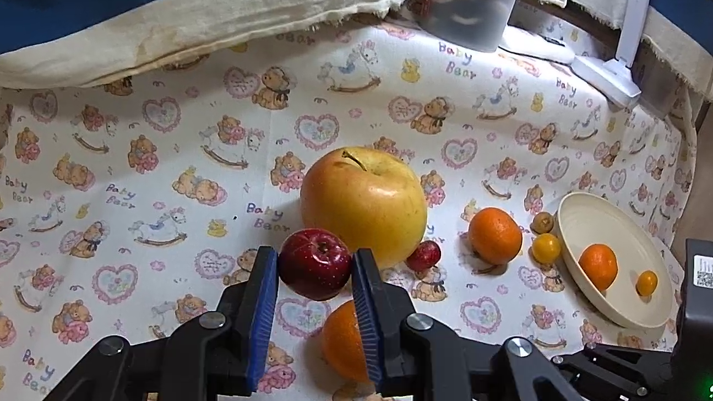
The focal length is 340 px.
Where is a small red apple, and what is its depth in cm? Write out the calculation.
Position in the image: (314, 263)
Edges: (285, 241), (344, 284)
Span in pixels = sqrt((344 - 285)**2 + (284 - 241)**2) = 73 px
True span ~ 2.7 cm
Depth = focal length * true span / span in pixels = 340 * 2.7 / 73 = 12.6 cm
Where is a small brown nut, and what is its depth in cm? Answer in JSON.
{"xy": [543, 223], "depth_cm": 27.9}
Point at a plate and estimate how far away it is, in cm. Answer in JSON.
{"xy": [586, 220], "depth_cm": 29.9}
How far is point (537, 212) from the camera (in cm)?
31.2
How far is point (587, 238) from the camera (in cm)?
28.2
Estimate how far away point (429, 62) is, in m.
0.242
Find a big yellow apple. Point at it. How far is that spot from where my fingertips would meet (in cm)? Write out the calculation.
Where the fingertips would meet: pixel (310, 258), depth ~ 13.1 cm
Big yellow apple: pixel (363, 195), depth ~ 20.0 cm
Ahead = object depth - fingertip depth = 20.0 - 13.1 = 6.9 cm
Right of the fingertips ~ 3.1 cm
Down from the fingertips ~ -1.9 cm
Total distance = sqrt(ahead**2 + right**2 + down**2) = sqrt(6.9**2 + 3.1**2 + (-1.9)**2) = 7.8 cm
